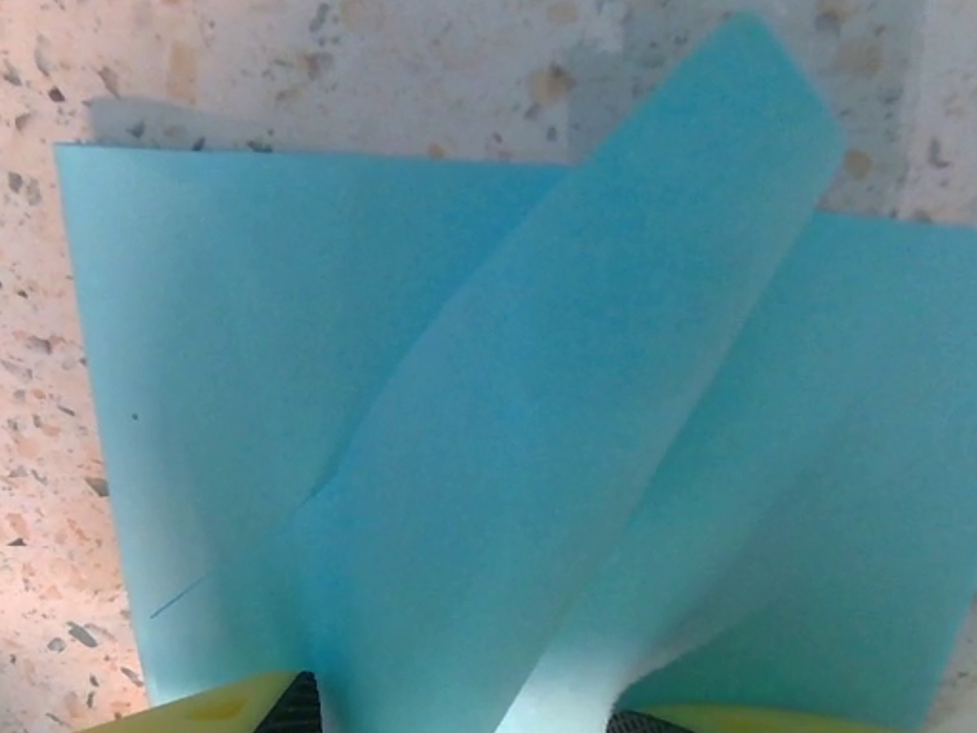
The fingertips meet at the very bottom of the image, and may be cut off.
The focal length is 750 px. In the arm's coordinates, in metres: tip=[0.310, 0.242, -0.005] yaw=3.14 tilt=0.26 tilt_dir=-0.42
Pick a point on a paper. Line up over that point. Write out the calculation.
Paper: pixel (449, 424)
Where the gripper would land: (487, 709)
Gap right in the image ≈ -0.003 m
Gap up in the image ≈ 0.039 m
Image right, in the arm's axes = (cos(yaw), sin(yaw)) = (cos(3.14), sin(3.14)) = (-1.000, 0.002)
Image up, in the arm's axes = (-sin(yaw), cos(yaw)) = (-0.002, -1.000)
Move = gap right × image right + gap up × image up = -0.003 × (-1.000, 0.002) + 0.039 × (-0.002, -1.000) = (0.003, -0.039) m
Goal = tip + move = (0.310, 0.242) + (0.003, -0.039) = (0.313, 0.203) m
Length of the move = √(0.003² + (-0.039)²) = 0.039 m
Already lined up (within 0.02 m)? 0.039 ≥ 0.02, so no
